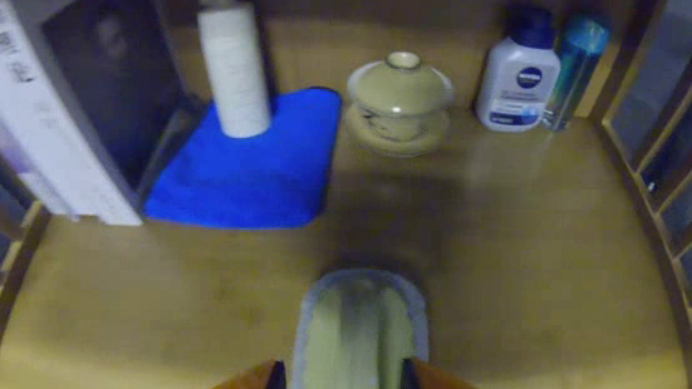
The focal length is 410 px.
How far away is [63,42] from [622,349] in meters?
0.42

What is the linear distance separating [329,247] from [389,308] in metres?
0.09

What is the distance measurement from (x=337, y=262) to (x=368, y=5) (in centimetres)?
22.7

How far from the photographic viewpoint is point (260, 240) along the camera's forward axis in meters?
0.28

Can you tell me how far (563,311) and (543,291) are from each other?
22mm

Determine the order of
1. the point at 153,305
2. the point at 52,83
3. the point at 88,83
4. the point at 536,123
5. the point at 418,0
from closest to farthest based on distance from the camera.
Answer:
the point at 52,83 → the point at 88,83 → the point at 153,305 → the point at 418,0 → the point at 536,123

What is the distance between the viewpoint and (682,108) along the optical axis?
8.54 inches

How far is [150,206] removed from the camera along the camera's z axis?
287 millimetres

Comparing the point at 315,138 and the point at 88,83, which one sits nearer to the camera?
the point at 88,83

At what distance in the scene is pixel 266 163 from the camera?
30.6 centimetres

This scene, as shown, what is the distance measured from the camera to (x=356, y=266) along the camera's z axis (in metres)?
0.26

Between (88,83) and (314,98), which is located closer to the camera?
(88,83)

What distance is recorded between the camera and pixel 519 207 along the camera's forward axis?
0.961 feet

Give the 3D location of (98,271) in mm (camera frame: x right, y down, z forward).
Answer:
(-189, 66, 261)

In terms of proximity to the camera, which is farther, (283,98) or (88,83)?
(283,98)

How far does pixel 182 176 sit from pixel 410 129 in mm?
178

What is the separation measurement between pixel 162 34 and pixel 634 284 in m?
0.45

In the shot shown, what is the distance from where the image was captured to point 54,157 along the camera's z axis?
0.23m

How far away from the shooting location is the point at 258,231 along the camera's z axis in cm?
28.4

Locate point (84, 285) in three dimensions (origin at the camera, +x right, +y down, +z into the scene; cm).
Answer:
(-19.8, 7.7, 25.2)

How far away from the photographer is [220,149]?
1.046 feet

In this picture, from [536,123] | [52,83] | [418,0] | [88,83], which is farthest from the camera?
[536,123]

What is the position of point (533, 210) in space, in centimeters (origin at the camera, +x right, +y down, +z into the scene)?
(14.5, 1.3, 29.1)
